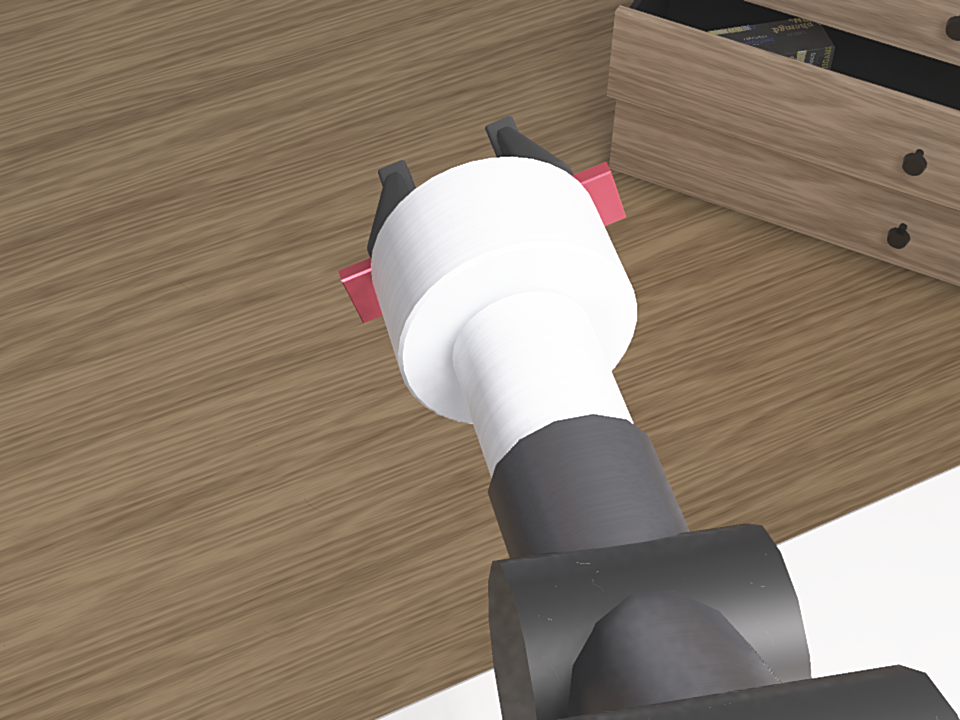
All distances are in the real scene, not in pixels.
What's the length of the vector from the point at (571, 460) to the point at (742, 503)? Roughly is fine.

My estimate is 5 ft.

At what distance from the camera does the point at (742, 503) appear? Roughly is fine.

Estimated at 7 ft.

How far away does the point at (622, 261) sit from the point where this was shot? Roughly is fine.

I'd estimate 8 ft.

